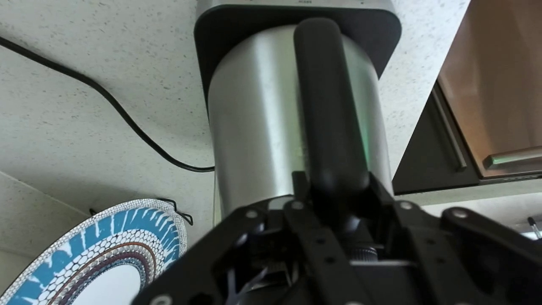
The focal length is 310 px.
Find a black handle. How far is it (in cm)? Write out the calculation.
Position in the image: (337, 163)
Opposite edges: (303, 116), (355, 106)
Apparent size = sqrt((355 - 303)^2 + (116 - 106)^2) = 53 px
Real size ≈ 2.9 cm
Distance from the camera = focal length * real size / apparent size = 310 * 2.9 / 53 = 17.0 cm
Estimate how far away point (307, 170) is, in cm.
18.3
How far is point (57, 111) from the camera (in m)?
0.367
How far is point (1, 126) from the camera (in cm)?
38.4
